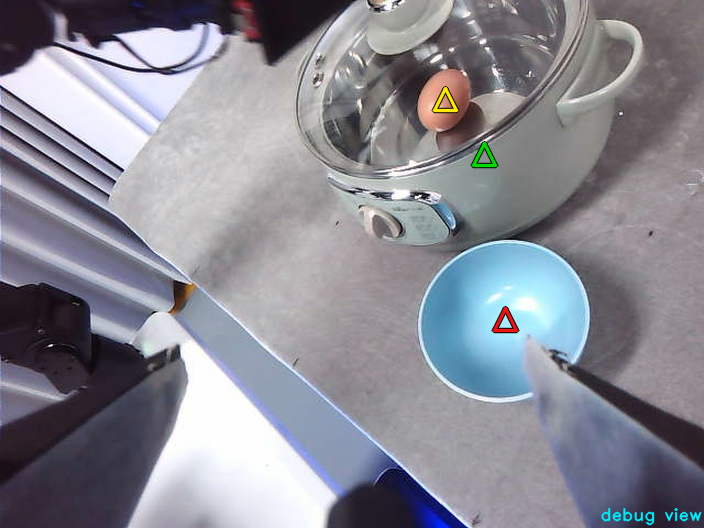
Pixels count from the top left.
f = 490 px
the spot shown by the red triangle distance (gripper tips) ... 28.6 cm
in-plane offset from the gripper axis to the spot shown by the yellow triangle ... right by 7.4 cm, up by 4.9 cm
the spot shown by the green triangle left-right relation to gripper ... right
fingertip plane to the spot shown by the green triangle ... 21.6 cm
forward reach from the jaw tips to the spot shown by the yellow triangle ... 33.3 cm
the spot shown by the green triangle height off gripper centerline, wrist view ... up by 2.0 cm
